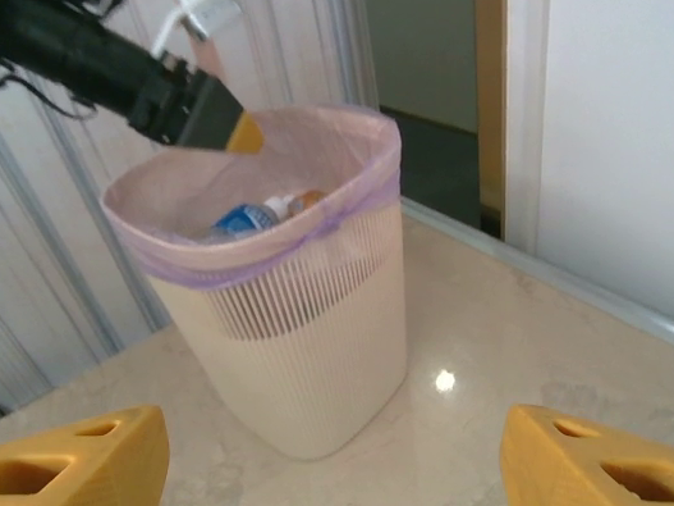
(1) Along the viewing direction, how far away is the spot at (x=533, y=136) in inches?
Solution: Approximately 29.0 inches.
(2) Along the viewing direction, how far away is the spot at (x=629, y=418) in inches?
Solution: Approximately 20.4 inches.
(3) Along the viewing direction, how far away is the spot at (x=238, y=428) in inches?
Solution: Approximately 23.4 inches.
